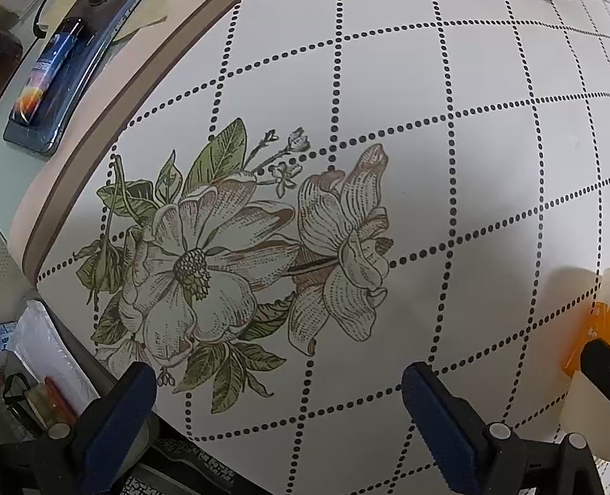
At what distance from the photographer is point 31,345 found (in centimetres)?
42.9

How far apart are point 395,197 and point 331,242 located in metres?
0.04

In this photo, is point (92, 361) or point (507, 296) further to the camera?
point (92, 361)

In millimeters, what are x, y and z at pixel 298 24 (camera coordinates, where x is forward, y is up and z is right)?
(143, 123, -1)

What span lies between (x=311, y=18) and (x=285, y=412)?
0.21 metres

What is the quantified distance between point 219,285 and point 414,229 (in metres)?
0.09

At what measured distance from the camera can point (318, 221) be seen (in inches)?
5.52

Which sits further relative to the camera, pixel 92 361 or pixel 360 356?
pixel 92 361

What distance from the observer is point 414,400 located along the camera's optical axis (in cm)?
10.0

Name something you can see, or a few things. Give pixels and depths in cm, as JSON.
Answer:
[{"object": "tablecloth", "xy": [378, 77], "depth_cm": 14.1}, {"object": "phone", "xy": [79, 52], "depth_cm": 14.1}]

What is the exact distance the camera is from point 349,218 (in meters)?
0.14

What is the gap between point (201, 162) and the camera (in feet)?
0.47

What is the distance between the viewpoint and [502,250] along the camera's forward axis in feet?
0.45

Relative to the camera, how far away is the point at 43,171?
0.478 feet

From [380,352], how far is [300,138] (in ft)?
0.35

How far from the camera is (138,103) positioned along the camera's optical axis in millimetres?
146

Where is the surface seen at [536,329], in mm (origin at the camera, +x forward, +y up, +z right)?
(136, -41, 129)
